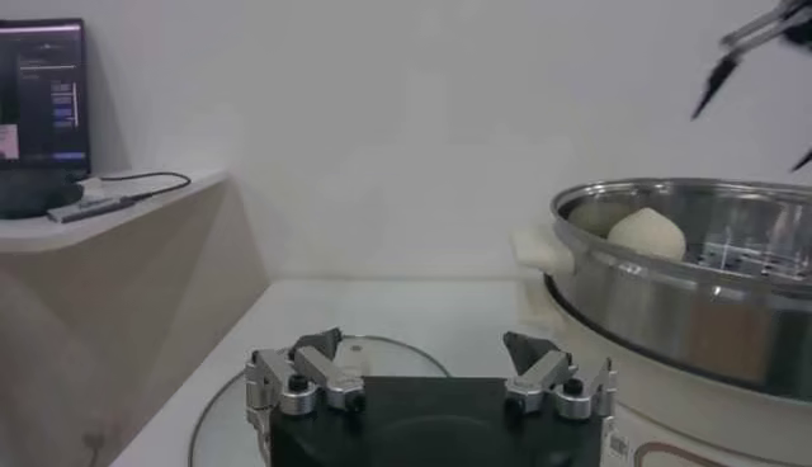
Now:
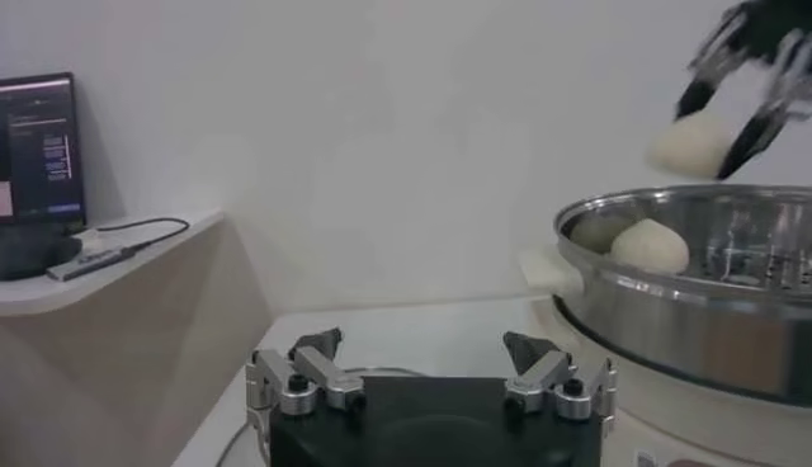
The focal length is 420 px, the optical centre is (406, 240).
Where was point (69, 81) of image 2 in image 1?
[79, 28]
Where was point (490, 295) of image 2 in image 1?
[486, 276]
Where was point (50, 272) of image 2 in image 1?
[49, 213]
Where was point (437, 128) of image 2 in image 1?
[446, 104]
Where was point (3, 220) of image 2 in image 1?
[9, 162]
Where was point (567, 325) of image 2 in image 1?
[554, 304]
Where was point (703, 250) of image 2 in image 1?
[700, 245]
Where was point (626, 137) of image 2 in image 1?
[637, 128]
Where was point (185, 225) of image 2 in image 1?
[187, 180]
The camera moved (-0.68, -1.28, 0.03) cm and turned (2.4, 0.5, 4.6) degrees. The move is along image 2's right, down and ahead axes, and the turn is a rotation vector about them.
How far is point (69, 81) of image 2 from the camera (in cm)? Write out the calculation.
Match in image 1: (79, 28)
Lens distortion: small
With the camera's turn undone = (79, 28) rotated by (-2.4, -0.5, -4.6) degrees = (64, 75)
Parallax in y = 75 - 81 = -6 px, too small to triangulate
Depth by eye ≈ 70.6 cm
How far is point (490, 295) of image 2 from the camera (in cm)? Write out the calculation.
Match in image 1: (486, 276)
Lens distortion: small
With the camera's turn undone = (486, 276) rotated by (-2.4, -0.5, -4.6) degrees = (486, 287)
Parallax in y = 287 - 295 = -8 px, too small to triangulate
Depth by eye ≈ 74.9 cm
